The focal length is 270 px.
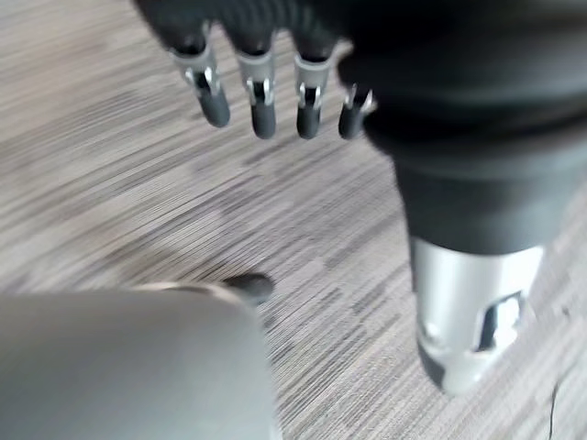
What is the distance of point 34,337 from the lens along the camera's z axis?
99 mm

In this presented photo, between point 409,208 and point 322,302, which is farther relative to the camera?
point 322,302

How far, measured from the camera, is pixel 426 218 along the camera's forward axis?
0.067 meters

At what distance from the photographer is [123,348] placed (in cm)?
7.8

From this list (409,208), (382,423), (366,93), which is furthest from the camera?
(382,423)

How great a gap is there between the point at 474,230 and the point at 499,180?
0.014 meters

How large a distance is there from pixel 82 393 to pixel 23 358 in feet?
0.076

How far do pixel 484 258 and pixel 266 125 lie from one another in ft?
0.456

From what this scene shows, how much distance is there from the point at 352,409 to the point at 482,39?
60.6 centimetres

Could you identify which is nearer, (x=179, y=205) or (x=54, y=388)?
(x=54, y=388)

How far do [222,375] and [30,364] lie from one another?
75 mm

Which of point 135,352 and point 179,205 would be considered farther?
point 179,205

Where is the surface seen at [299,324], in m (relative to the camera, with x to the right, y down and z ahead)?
(-0.001, 0.203, 0.519)

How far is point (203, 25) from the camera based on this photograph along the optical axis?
0.075 meters

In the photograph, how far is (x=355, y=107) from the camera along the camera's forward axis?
0.156m

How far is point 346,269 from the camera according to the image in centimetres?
56.4

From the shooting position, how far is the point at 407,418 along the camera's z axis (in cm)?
52.8

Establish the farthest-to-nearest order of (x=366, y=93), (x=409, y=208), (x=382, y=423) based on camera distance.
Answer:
(x=382, y=423) > (x=366, y=93) > (x=409, y=208)

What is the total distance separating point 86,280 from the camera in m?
0.471

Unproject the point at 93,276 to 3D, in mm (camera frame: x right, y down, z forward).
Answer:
(-358, 102, 474)

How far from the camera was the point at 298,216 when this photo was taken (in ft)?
1.848

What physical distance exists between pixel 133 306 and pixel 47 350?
0.130 ft

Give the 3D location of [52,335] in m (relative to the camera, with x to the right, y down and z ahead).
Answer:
(-0.093, 0.044, 0.102)
